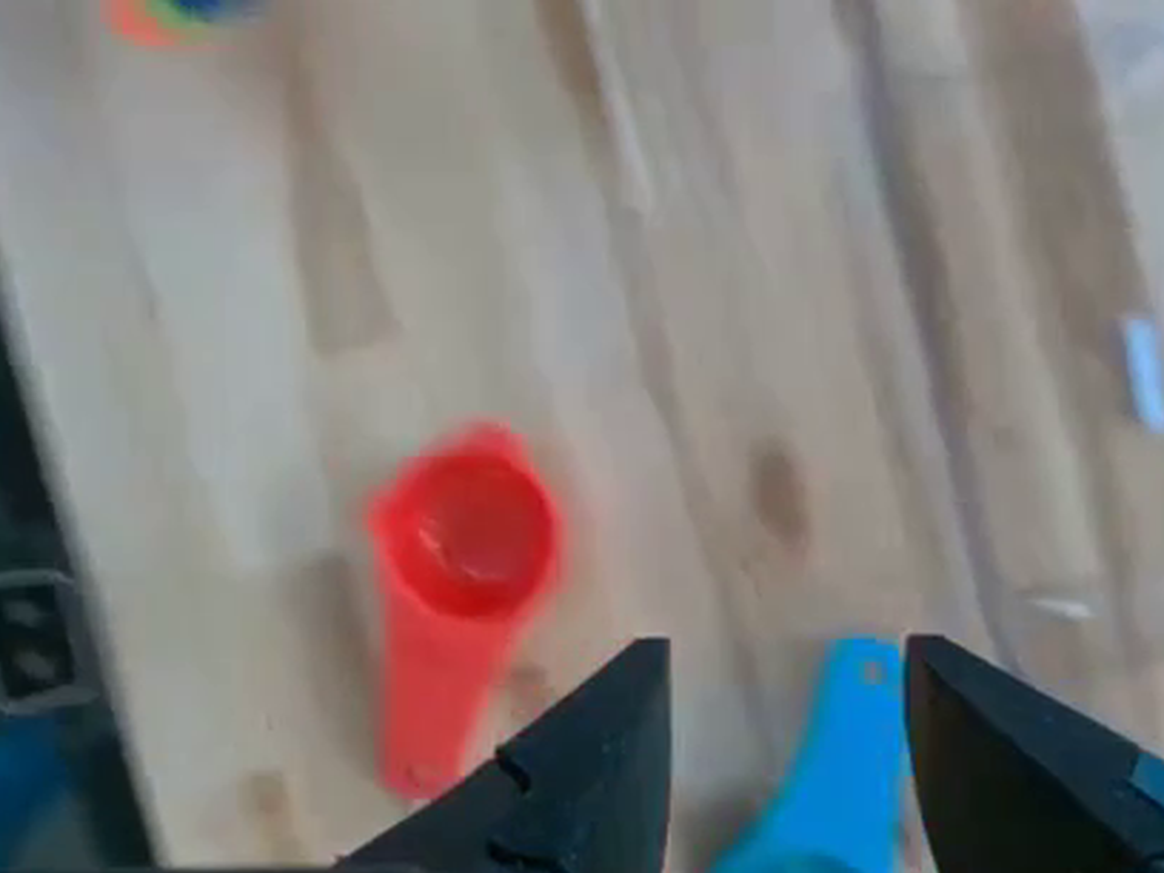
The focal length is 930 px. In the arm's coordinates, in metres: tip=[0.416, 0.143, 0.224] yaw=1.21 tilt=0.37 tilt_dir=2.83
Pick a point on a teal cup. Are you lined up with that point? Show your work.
Teal cup: pixel (797, 854)
Going straight down, the gripper lands at: (753, 574)
Error right in the picture: about 0.014 m
Error up in the picture: about -0.091 m
Picture right, in the arm's axes = (cos(yaw), sin(yaw)) = (cos(1.21), sin(1.21)) = (0.353, 0.936)
Picture up, in the arm's axes = (-sin(yaw), cos(yaw)) = (-0.936, 0.353)
Move = error right * picture right + error up * picture up = 0.014 * (0.353, 0.936) + (-0.091) * (-0.936, 0.353) = (0.090, -0.019) m
Target = tip + move = (0.416, 0.143) + (0.090, -0.019) = (0.506, 0.124) m
Distance to move = sqrt(0.090^2 + (-0.019)^2) = 0.092 m
Lined up (within 0.02 m)? 0.092 >= 0.02, so no
